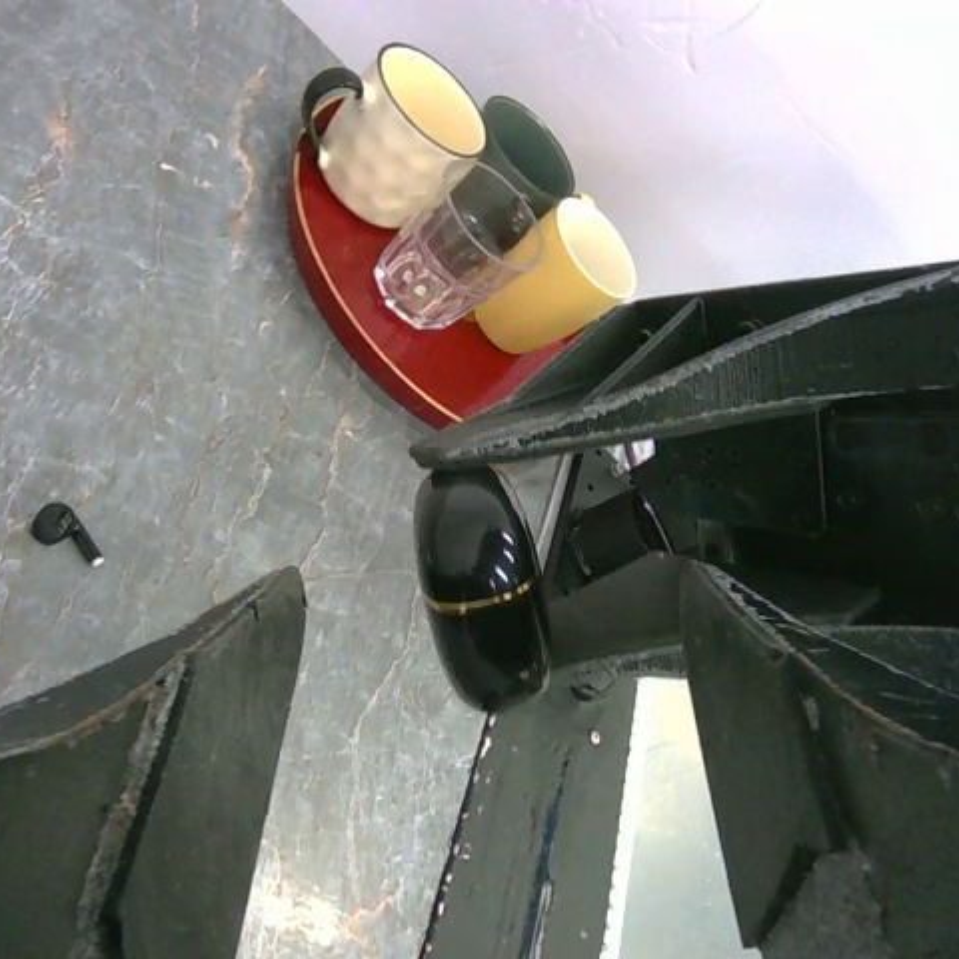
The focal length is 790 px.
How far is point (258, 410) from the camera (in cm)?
42.6
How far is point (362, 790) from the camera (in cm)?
37.8
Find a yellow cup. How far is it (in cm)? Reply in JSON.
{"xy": [582, 278], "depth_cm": 52.5}
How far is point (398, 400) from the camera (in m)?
0.50
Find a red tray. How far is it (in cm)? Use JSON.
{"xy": [444, 374], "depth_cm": 54.2}
